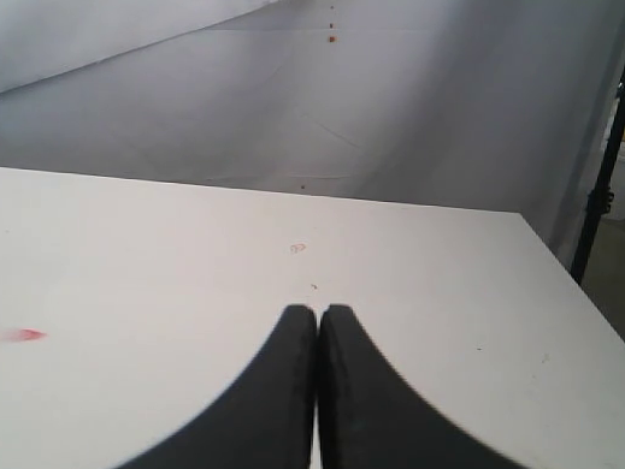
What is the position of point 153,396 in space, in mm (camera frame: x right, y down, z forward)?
(-104, 106, 395)

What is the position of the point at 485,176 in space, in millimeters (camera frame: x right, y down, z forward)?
(299, -101, 1024)

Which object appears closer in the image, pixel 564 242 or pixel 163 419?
pixel 163 419

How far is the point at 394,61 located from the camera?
3.033 feet

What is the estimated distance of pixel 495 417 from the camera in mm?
415

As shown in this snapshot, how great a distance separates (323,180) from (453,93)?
255mm

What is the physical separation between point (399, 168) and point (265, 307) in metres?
0.57

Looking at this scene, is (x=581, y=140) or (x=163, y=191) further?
(x=581, y=140)

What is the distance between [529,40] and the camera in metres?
0.92

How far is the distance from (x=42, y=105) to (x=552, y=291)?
0.77 metres

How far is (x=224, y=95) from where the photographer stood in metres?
0.93

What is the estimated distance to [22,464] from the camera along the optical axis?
339 mm

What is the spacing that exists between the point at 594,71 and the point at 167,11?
0.67 meters

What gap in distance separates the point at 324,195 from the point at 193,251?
1.592ft

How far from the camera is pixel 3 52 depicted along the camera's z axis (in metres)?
0.87

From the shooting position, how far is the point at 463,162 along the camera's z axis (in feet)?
3.31

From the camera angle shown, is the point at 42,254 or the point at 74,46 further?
the point at 74,46

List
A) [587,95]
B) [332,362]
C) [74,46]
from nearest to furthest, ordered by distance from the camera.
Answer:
[332,362] → [74,46] → [587,95]

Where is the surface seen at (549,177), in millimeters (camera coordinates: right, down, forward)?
(411, -100, 1033)

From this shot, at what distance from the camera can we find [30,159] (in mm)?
958

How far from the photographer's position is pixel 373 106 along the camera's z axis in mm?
953

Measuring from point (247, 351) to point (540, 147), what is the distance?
74.5cm

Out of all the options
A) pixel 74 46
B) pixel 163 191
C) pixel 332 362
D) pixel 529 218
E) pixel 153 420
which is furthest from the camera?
pixel 529 218
